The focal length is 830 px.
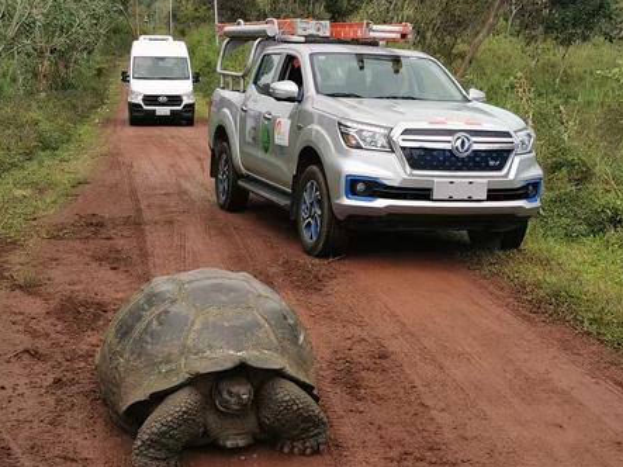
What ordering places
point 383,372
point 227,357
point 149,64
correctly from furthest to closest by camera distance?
point 149,64
point 383,372
point 227,357

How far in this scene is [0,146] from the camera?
1287cm

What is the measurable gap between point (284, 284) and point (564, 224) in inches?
125

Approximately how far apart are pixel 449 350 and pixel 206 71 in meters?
29.0

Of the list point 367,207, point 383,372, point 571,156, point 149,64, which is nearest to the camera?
point 383,372

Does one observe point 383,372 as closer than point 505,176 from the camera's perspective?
Yes

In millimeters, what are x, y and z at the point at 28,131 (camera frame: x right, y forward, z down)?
(-5059, 14725, -1824)

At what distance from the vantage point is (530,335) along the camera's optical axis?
5659 millimetres

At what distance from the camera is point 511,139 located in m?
7.01

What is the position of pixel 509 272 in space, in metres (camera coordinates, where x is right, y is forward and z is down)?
(1.66, 6.98, 0.32)

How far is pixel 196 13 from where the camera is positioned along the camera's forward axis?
57.7 m

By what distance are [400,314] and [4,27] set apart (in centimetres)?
1673

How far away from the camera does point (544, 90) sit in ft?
60.4

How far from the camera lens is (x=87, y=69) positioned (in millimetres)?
34387

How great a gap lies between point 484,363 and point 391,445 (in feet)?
4.40

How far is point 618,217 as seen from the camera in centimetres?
807

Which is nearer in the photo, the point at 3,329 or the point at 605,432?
the point at 605,432

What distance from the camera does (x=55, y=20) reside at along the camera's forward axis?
75.7 ft

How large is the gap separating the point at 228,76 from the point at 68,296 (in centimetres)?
552

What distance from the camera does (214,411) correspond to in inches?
149

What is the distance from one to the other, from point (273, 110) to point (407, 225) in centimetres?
224

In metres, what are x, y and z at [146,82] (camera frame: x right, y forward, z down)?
(-4.17, 20.95, -3.83)
